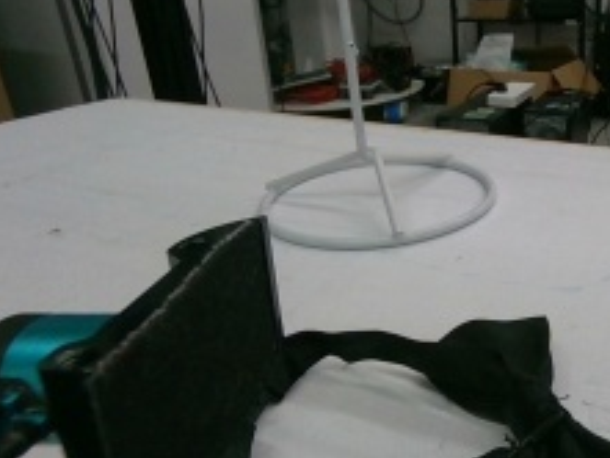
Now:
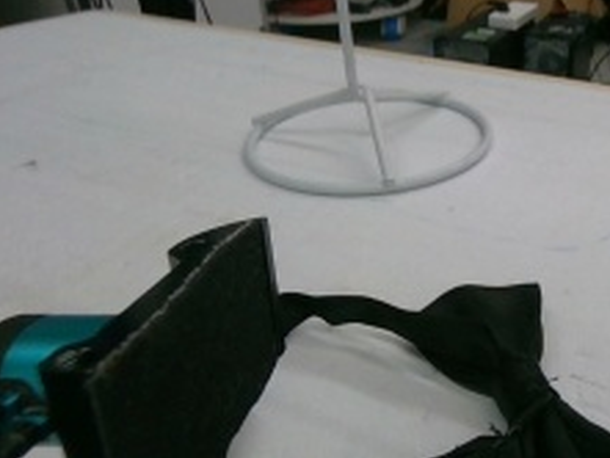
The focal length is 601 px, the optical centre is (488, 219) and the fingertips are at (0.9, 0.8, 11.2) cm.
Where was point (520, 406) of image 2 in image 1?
[533, 424]
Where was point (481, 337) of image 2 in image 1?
[493, 364]
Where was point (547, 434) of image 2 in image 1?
[561, 449]
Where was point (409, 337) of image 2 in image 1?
[423, 370]
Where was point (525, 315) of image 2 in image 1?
[535, 344]
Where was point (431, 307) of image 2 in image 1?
[444, 340]
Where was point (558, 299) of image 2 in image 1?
[566, 333]
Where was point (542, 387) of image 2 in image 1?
[553, 405]
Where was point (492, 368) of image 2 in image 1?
[505, 392]
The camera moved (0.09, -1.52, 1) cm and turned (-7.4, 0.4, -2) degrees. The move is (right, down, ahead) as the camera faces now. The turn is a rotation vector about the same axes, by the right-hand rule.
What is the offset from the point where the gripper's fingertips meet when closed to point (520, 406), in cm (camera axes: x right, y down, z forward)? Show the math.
Match in image 1: (533, 424)
Lens distortion: small
With the camera's turn undone = (533, 424) rotated by (7.4, -0.4, 2) degrees = (522, 342)
Shift in y = 342 - 406 = -64 px
Pixels from centre = 342 - 219 = 123 px
Depth = (focal length · move down - pixels from centre · move ahead) / shift = (601 · (-1.52) - 123 · 1) / (-64) = (-913.52 - 123) / (-64) = -1036.52 / (-64) = 16.2 cm
Right of the camera = (x - centre x) · depth / focal length = (520 - 488) · 16.2 / 601 = 0.9 cm
Down from the camera = (y - centre y) · depth / focal length = (406 - 219) · 16.2 / 601 = 5.0 cm
Offset = (right, down, depth) - fingertips = (0.9, 5.0, 16.2) - (0.9, 0.8, 11.2) = (0.0, 4.2, 5.0) cm
Would closing now pinch that exact spot? no
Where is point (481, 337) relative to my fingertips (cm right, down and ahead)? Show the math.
Match in image 1: (493, 364)
Lens distortion: small
With the camera's turn undone = (493, 364) rotated by (7.4, -0.4, 2) degrees = (485, 284)
Shift in y = 284 - 337 = -53 px
Pixels from centre = 284 - 219 = 65 px
Depth = (focal length · move down - pixels from centre · move ahead) / shift = (601 · (-1.52) - 65 · 1) / (-53) = (-913.52 - 65) / (-53) = -978.52 / (-53) = 18.5 cm
Right of the camera = (x - centre x) · depth / focal length = (481 - 488) · 18.5 / 601 = -0.2 cm
Down from the camera = (y - centre y) · depth / focal length = (337 - 219) · 18.5 / 601 = 3.6 cm
Offset = (right, down, depth) - fingertips = (-0.2, 3.6, 18.5) - (0.9, 0.8, 11.2) = (-1.1, 2.8, 7.3) cm
Would closing now pinch that exact spot? no
